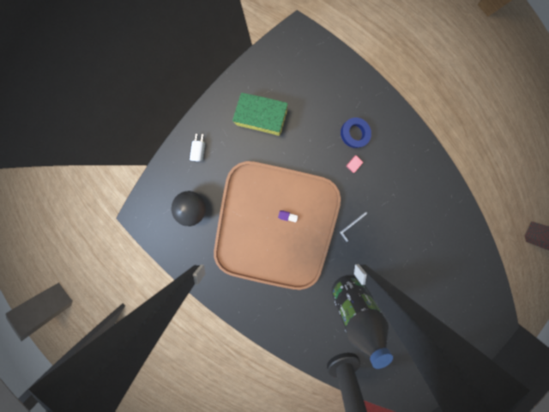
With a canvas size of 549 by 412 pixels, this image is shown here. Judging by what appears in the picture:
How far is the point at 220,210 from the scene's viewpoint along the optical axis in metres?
0.41

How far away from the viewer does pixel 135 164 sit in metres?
0.73

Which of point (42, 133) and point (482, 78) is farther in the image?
point (482, 78)

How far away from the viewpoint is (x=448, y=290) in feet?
1.43

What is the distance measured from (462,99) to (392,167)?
1.24 metres

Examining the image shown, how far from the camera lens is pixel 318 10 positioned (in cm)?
90.7

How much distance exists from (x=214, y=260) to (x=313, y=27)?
0.54m

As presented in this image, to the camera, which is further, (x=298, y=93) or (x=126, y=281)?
(x=126, y=281)

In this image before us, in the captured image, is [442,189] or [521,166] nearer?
[442,189]

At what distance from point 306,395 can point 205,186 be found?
5.867ft

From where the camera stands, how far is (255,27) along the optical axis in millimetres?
941

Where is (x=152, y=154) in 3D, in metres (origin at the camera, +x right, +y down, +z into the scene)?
(-0.497, -0.208, 0.798)

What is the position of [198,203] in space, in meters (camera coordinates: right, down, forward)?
(-0.134, -0.004, 0.377)

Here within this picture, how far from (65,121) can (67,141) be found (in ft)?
0.20

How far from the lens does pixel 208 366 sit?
1.27m

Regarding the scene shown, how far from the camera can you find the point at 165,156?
1.364 ft

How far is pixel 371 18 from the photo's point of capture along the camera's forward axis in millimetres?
895
